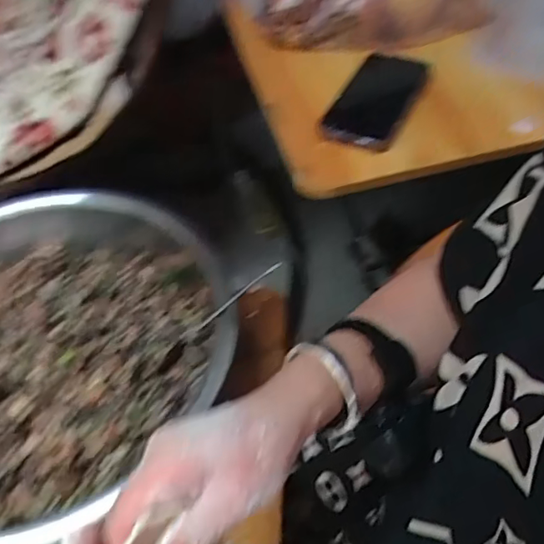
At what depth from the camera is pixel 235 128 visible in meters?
1.432

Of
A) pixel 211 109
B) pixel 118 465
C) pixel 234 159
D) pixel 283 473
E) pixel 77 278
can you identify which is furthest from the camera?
pixel 234 159

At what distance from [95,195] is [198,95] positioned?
0.679 metres

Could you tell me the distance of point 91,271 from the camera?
2.033 feet

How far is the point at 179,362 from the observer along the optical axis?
553mm

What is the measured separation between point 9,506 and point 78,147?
0.456m

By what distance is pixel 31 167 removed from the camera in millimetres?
774

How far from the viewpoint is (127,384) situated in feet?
1.725

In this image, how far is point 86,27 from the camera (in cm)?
70.9

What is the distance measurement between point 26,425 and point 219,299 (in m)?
0.218

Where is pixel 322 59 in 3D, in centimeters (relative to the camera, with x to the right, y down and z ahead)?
(6.1, -25.6, 69.1)

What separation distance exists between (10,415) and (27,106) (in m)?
0.422

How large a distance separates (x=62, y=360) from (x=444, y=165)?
1.379 feet

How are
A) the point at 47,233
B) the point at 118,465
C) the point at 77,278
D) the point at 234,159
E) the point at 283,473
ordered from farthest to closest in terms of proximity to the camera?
the point at 234,159
the point at 47,233
the point at 77,278
the point at 118,465
the point at 283,473

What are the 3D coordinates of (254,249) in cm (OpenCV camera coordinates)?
(-4.1, -5.1, 131.7)

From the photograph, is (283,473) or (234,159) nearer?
(283,473)

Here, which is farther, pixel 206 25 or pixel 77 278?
pixel 206 25

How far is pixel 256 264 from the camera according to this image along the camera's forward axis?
4.246 feet

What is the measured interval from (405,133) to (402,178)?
0.173ft

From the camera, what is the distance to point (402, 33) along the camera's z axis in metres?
0.668

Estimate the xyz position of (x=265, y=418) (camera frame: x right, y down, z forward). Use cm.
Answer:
(-0.3, 8.1, 31.7)

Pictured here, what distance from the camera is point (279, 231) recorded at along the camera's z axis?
138.3cm

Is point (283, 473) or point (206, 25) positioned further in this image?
point (206, 25)
